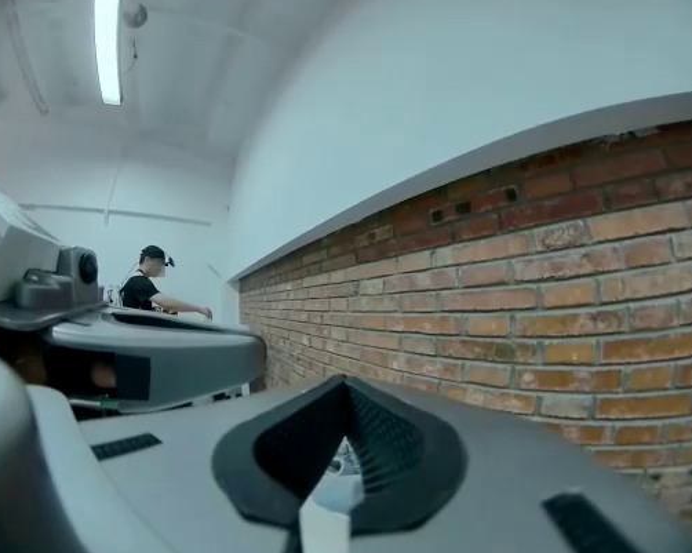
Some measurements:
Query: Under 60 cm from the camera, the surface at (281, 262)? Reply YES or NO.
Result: NO.
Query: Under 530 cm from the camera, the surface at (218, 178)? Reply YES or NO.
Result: YES.
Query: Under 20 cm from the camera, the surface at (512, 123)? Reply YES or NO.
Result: NO.
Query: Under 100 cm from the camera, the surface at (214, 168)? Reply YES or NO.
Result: NO.
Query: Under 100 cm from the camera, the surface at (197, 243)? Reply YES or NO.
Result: NO.
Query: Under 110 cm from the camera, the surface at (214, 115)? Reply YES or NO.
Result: NO.
